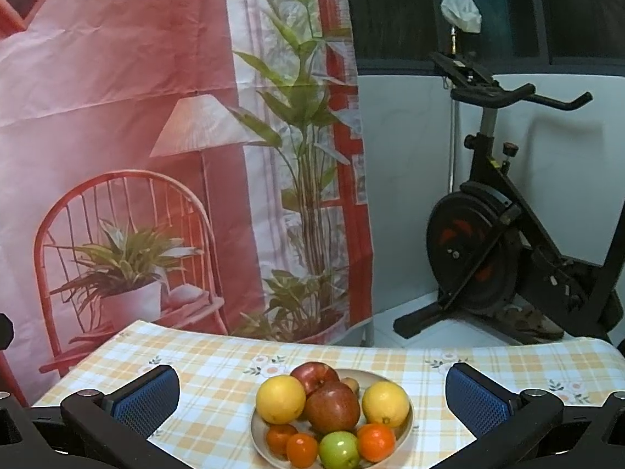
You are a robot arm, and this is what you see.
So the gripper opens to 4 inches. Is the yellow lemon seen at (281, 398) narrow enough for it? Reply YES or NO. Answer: YES.
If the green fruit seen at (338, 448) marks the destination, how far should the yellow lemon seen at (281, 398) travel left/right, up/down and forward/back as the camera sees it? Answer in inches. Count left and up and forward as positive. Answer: -2.4, -1.7, -1.6
